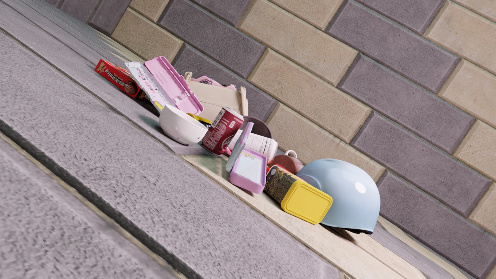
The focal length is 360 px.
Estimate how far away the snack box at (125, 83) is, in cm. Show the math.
Edge pixels: (98, 61), (149, 99)
Actual span ≈ 17.8 cm
Span in the image = sqrt((149 - 98)^2 + (99 - 61)^2) = 64 px
Depth = focal length * actual span / span in the image = 360 * 17.8 / 64 = 100.1 cm
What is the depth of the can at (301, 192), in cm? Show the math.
Edge pixels: (266, 175), (326, 213)
Actual span ≈ 16.0 cm
Span in the image = sqrt((326 - 266)^2 + (213 - 175)^2) = 71 px
Depth = focal length * actual span / span in the image = 360 * 16.0 / 71 = 81.1 cm
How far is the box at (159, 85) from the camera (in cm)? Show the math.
Edge pixels: (125, 62), (203, 110)
Actual span ≈ 24.2 cm
Span in the image = sqrt((203 - 125)^2 + (110 - 62)^2) = 92 px
Depth = focal length * actual span / span in the image = 360 * 24.2 / 92 = 94.7 cm
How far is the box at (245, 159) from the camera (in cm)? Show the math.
Edge pixels: (250, 121), (250, 192)
Actual span ≈ 15.3 cm
Span in the image = 192 - 121 = 71 px
Depth = focal length * actual span / span in the image = 360 * 15.3 / 71 = 77.6 cm
